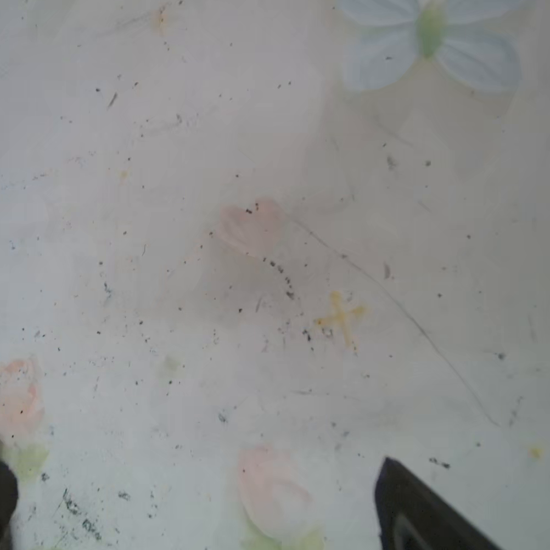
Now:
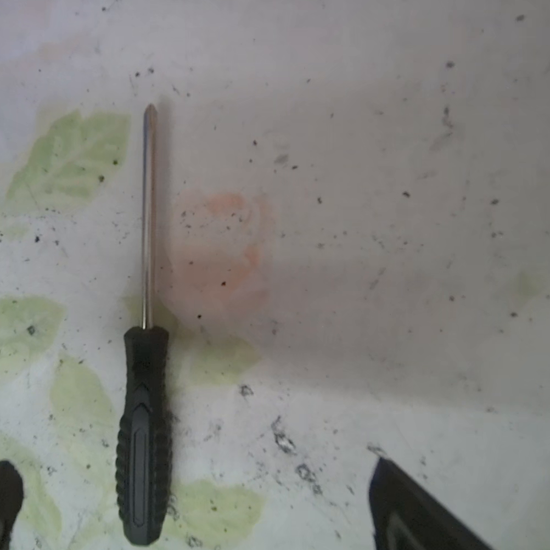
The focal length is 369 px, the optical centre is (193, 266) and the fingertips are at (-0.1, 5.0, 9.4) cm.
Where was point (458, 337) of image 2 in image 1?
[146, 405]
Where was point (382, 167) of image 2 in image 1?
[84, 322]
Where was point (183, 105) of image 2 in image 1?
out of view
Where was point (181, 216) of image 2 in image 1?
out of view
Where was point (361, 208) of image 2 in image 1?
[79, 347]
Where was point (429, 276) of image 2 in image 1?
[121, 373]
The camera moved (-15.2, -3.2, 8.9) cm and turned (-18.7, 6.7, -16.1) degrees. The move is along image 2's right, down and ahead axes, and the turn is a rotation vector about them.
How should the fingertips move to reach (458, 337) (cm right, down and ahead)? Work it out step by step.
In image 1: (146, 405)
Lens distortion: small
Without the rotation = (146, 405) rotated by (18.7, -6.7, 16.1) degrees = (86, 258)
Shift in x = 86 - 458 = -372 px
Pixels from centre = 86 - 193 = -107 px
Depth = (focal length * move right - pixels from centre * move ahead) / shift = (369 * (-15.2) - (-107) * 8.9) / (-372) = (-5608.8 - (-952.3)) / (-372) = -4656.5 / (-372) = 12.5 cm
Right of the camera = (x - centre x) * depth / focal length = (458 - 193) * 12.5 / 369 = 9.0 cm
Down from the camera = (y - centre y) * depth / focal length = (337 - 266) * 12.5 / 369 = 2.4 cm
Offset = (right, down, depth) - fingertips = (9.0, 2.4, 12.5) - (-0.1, 5.0, 9.4) = (9.1, -2.6, 3.1) cm
Between the fingers? no
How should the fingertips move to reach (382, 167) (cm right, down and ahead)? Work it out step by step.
In image 1: (84, 322)
Lens distortion: small
Without the rotation = (84, 322) rotated by (18.7, -6.7, 16.1) degrees = (38, 161)
Shift in x = 38 - 382 = -344 px
Pixels from centre = 38 - 193 = -155 px
Depth = (focal length * move right - pixels from centre * move ahead) / shift = (369 * (-15.2) - (-155) * 8.9) / (-344) = (-5608.8 - (-1379.5)) / (-344) = -4229.3 / (-344) = 12.3 cm
Right of the camera ~ 6.3 cm
Down from the camera ~ -3.1 cm
Offset = (right, down, depth) - fingertips = (6.3, -3.1, 12.3) - (-0.1, 5.0, 9.4) = (6.4, -8.1, 2.9) cm
Between the fingers? no
